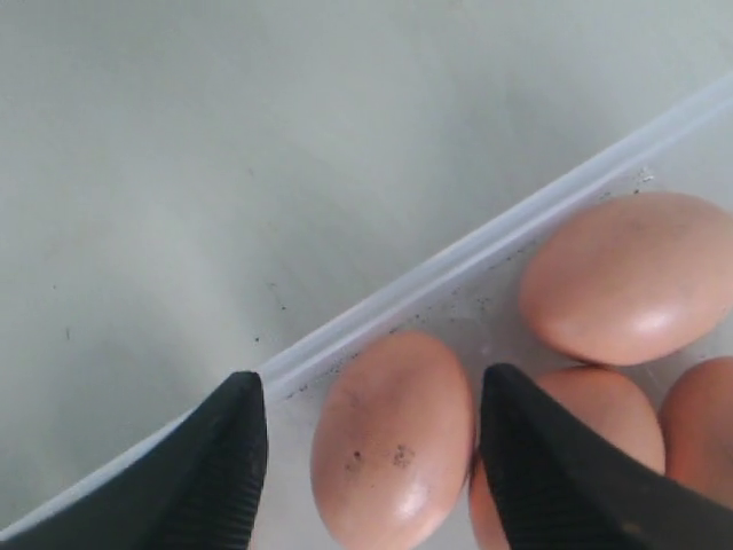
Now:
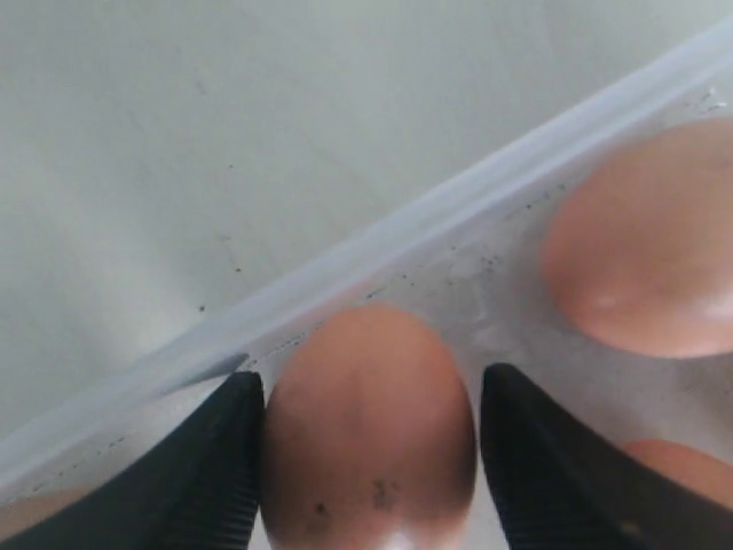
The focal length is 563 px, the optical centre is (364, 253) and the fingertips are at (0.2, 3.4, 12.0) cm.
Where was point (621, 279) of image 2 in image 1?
[576, 309]
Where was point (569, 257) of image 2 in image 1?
[535, 294]
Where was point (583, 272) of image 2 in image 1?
[549, 305]
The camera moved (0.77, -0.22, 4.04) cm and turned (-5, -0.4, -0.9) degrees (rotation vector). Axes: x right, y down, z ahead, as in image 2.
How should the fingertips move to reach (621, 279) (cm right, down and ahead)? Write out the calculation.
Match in image 1: (576, 309)
Lens distortion: small
Corrected for the turn = (576, 309) rotated by (5, 0.4, 0.9) degrees = (579, 263)
Disparity in x = 579 − 621 = -42 px
Pixels from centre = 579 − 364 = 215 px
Depth = (focal length × move right − pixels from centre × move ahead) ÷ disparity = (563 × 0.77 − 215 × 4.04) ÷ (-42) = (433.51 − 868.6) ÷ (-42) = -435.09 ÷ (-42) = 10.4 cm
Right of the camera = (x − centre x) × depth ÷ focal length = (621 − 364) × 10.4 ÷ 563 = 4.7 cm
Down from the camera = (y − centre y) × depth ÷ focal length = (279 − 253) × 10.4 ÷ 563 = 0.5 cm
Offset = (right, down, depth) − fingertips = (4.7, 0.5, 10.4) − (0.2, 3.4, 12.0) = (4.5, -2.9, -1.6) cm
If I closed now, would that point be between the fingertips? no
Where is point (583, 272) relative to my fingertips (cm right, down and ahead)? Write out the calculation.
Match in image 1: (549, 305)
Lens distortion: small
Corrected for the turn = (549, 305) rotated by (5, 0.4, 0.9) degrees = (552, 259)
Disparity in x = 552 − 583 = -31 px
Pixels from centre = 552 − 364 = 188 px
Depth = (focal length × move right − pixels from centre × move ahead) ÷ disparity = (563 × 0.77 − 188 × 4.04) ÷ (-31) = (433.51 − 759.52) ÷ (-31) = -326.01 ÷ (-31) = 10.5 cm
Right of the camera = (x − centre x) × depth ÷ focal length = (583 − 364) × 10.5 ÷ 563 = 4.1 cm
Down from the camera = (y − centre y) × depth ÷ focal length = (272 − 253) × 10.5 ÷ 563 = 0.4 cm
Offset = (right, down, depth) − fingertips = (4.1, 0.4, 10.5) − (0.2, 3.4, 12.0) = (3.9, -3.0, -1.5) cm
If I closed now, would that point be between the fingertips? no
